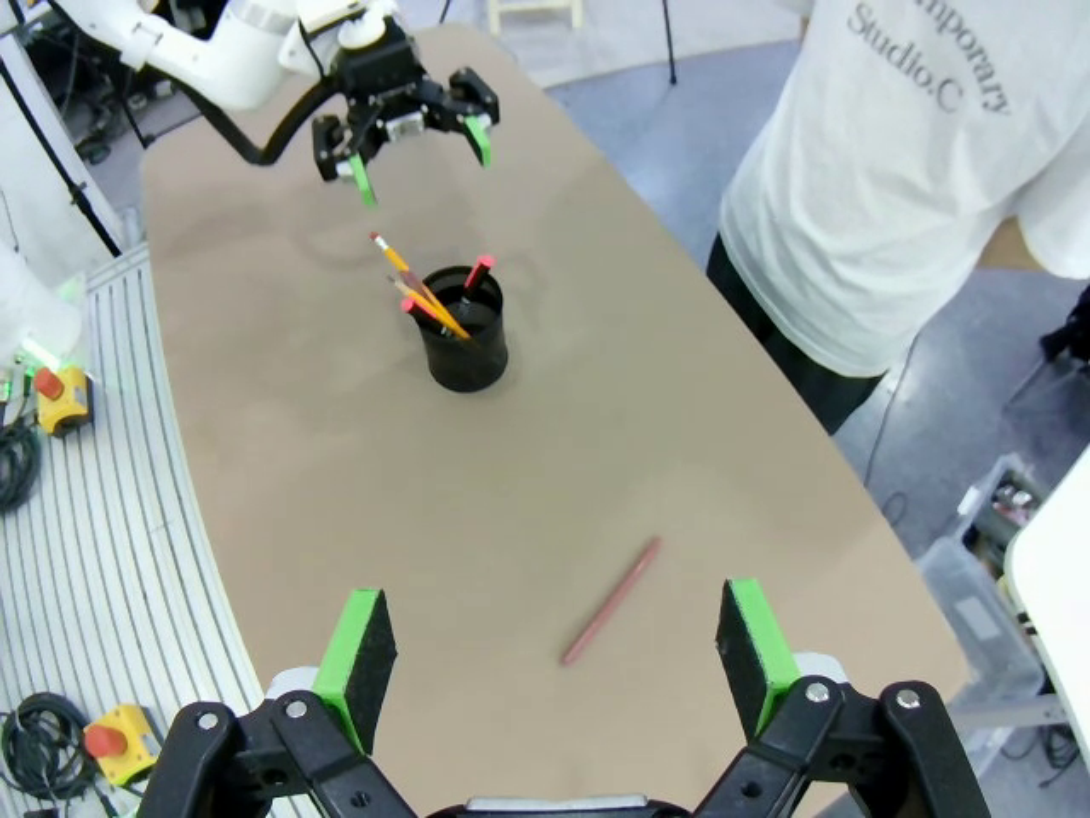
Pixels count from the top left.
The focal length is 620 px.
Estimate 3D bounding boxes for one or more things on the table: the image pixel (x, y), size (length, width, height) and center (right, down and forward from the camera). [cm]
1. black pencil cup: [477, 362], [8.9, 7.5, 9.2], [-7.6, -7.2, 58.6] cm

